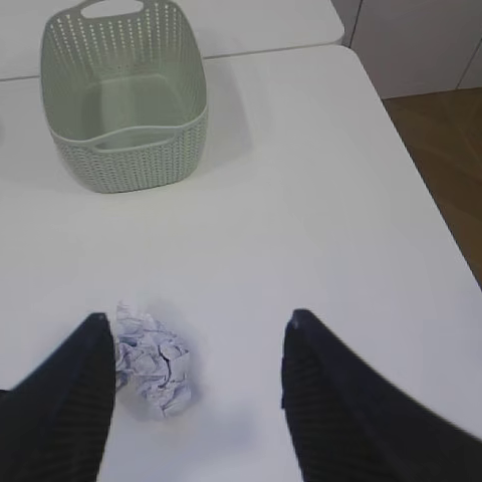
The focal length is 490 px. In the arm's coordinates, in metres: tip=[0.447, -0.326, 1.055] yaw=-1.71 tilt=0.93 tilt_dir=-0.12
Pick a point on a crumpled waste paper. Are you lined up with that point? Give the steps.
Crumpled waste paper: pixel (153, 359)
Going straight down, the gripper lands at: (201, 441)
Gap right in the image ≈ -0.035 m
Gap up in the image ≈ 0.053 m
Image right, in the arm's axes = (cos(yaw), sin(yaw)) = (cos(-1.71), sin(-1.71)) = (-0.139, -0.990)
Image up, in the arm's axes = (-sin(yaw), cos(yaw)) = (0.990, -0.139)
Move = gap right × image right + gap up × image up = -0.035 × (-0.139, -0.990) + 0.053 × (0.990, -0.139) = (0.057, 0.027) m
Goal = tip + move = (0.447, -0.326) + (0.057, 0.027) = (0.504, -0.299) m
Length of the move = √(0.057² + 0.027²) = 0.063 m
Lined up (within 0.02 m)? 0.063 ≥ 0.02, so no
